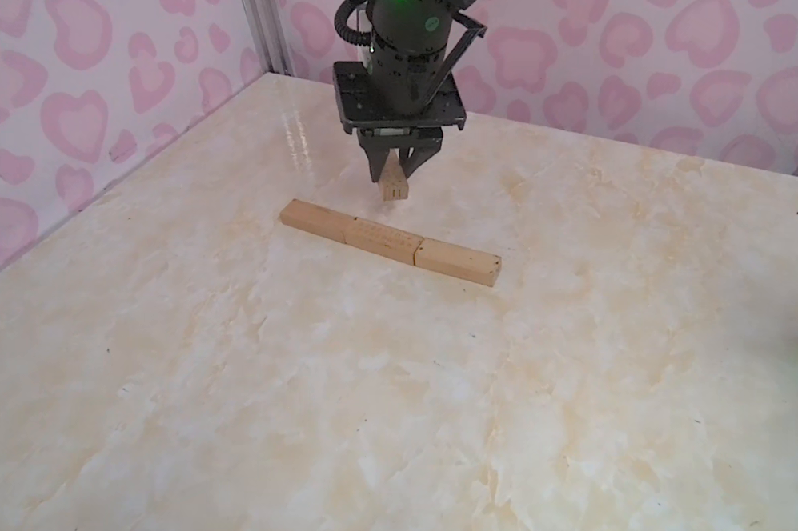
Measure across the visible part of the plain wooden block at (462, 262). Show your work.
True size ≈ 7.8 cm
Edge pixels: (416, 250), (499, 272)
Apparent size = √((499 - 416)² + (272 - 250)²) = 86 px
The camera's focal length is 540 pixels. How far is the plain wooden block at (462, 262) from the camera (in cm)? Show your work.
Distance from the camera = focal length × true size / apparent size = 540 × 7.8 / 86 = 49.0 cm
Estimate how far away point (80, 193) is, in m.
0.60
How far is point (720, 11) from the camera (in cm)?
56.4
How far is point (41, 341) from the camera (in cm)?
44.9
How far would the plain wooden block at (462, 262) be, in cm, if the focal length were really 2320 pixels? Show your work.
Distance from the camera = focal length × true size / apparent size = 2320 × 7.8 / 86 = 210.4 cm
